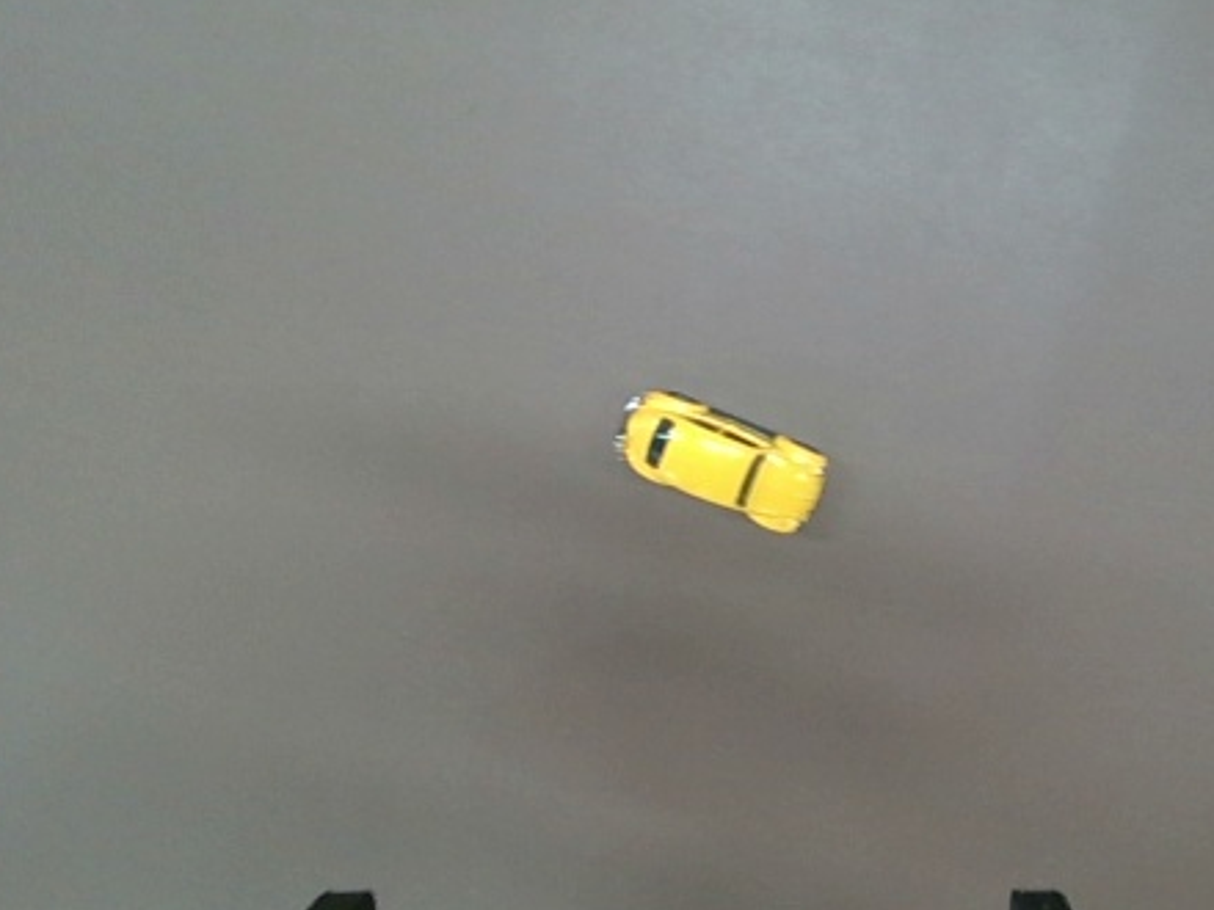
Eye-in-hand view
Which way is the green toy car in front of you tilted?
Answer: The toy car is yellow, not green.
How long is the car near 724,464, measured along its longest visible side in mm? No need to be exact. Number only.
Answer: 110
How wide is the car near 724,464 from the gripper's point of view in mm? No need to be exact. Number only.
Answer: 45
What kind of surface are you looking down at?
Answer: A plain, smooth grey surface.
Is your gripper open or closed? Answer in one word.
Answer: Open
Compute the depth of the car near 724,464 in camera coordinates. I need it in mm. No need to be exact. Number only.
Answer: 538
